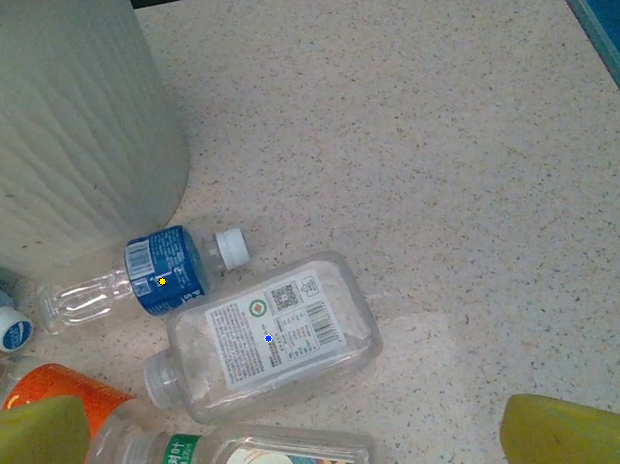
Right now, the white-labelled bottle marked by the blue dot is 19.5 centimetres from the gripper tips.
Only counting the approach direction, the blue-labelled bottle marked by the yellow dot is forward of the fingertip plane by 19.9 centimetres.
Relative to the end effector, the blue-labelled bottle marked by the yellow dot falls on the left.
